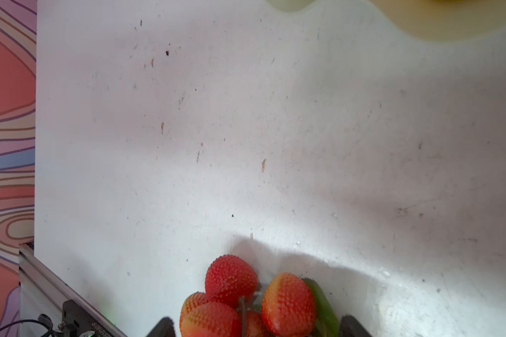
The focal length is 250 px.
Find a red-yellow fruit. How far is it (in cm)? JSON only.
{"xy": [287, 303], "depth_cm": 14.9}
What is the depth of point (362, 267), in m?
0.158
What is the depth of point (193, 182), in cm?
23.2
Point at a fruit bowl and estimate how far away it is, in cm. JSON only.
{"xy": [434, 19], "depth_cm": 13.3}
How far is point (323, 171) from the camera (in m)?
0.168
